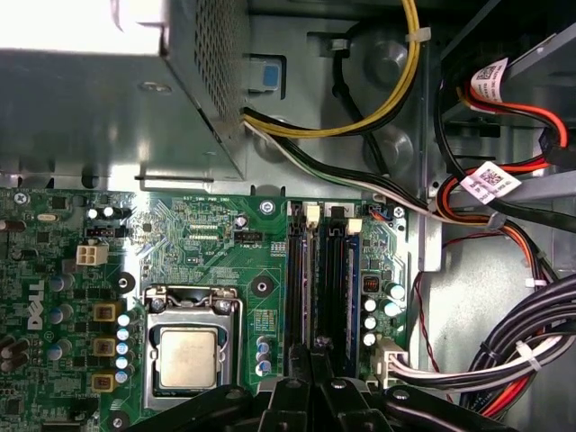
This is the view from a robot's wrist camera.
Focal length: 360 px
Would you say the spot at pixel (139, 247) or the spot at pixel (116, 69) is farther from the camera? Return JSON. -> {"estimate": "spot at pixel (139, 247)"}
I'd like the distance from the camera to the spot at pixel (410, 229). Report lengths in m. Return JSON. -> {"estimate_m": 0.208}
How far away does the spot at pixel (295, 328) sit from the point where this was shot (m)? Return JSON. -> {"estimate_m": 0.193}
Judging from the image, how far is the spot at pixel (93, 272) from the spot at pixel (295, 328) (m)? Return JSON. -> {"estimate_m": 0.115}
depth of the spot at pixel (52, 359)
Report lengths in m. Return JSON. -> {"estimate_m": 0.190}
Depth reading at the spot at pixel (414, 296) (m)? Return JSON. -> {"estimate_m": 0.210}
How far into the scene is the spot at pixel (93, 272), counting from the camera (m)? Return JSON. -> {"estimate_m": 0.194}
